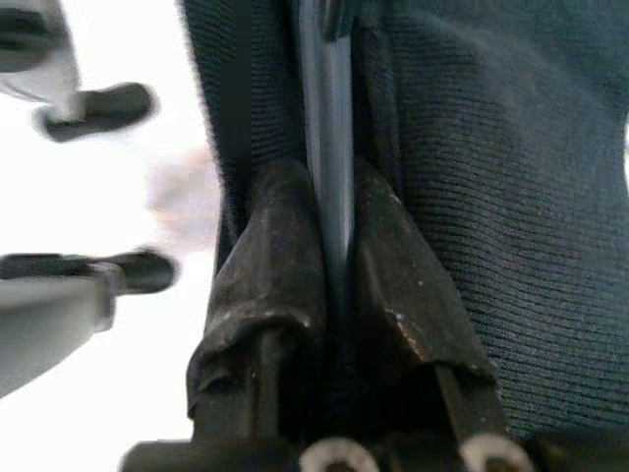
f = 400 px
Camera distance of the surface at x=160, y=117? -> about 66.0 cm
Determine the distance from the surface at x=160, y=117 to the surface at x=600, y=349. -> about 69.4 cm
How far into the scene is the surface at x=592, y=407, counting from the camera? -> about 7.3 cm
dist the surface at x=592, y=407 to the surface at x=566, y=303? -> about 1.9 cm
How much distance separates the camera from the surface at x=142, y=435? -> about 65.4 cm
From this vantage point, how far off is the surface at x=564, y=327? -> about 7.9 cm
